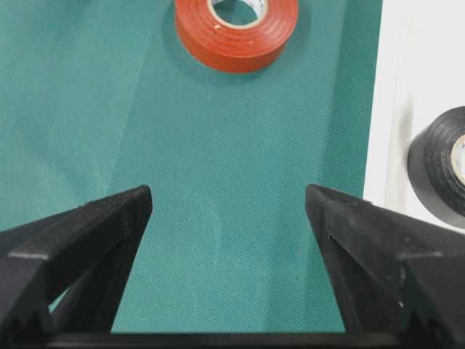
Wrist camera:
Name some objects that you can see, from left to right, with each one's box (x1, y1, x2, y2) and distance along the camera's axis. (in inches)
- red tape roll: [175, 0, 299, 73], 10.7 in
- black tape roll: [408, 107, 465, 228], 10.4 in

